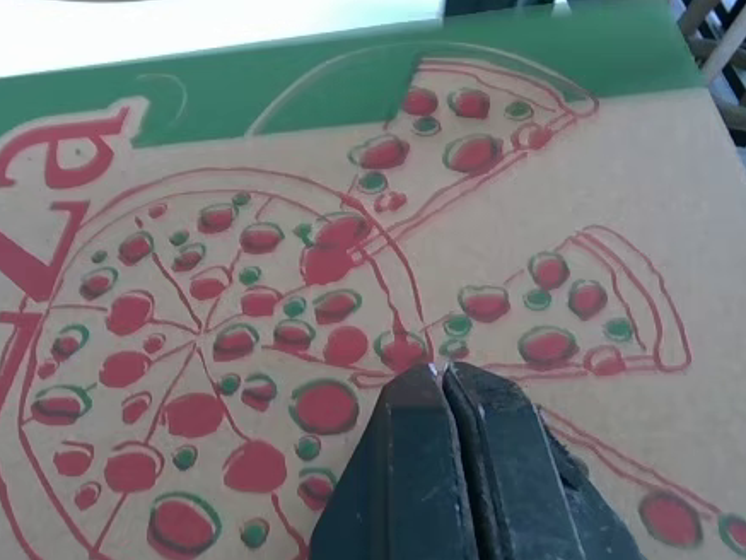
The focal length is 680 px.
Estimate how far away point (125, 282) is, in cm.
13.4
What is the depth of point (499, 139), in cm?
14.4
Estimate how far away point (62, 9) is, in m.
0.306
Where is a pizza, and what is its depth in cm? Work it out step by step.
Pixel: (588, 308)
Opposite edges: (448, 312), (668, 296)
Apparent span = sqrt((668 - 448)**2 + (312 - 296)**2) = 221 px
Actual span ~ 3.7 cm
Depth = focal length * actual span / apparent span = 680 * 3.7 / 221 = 11.4 cm
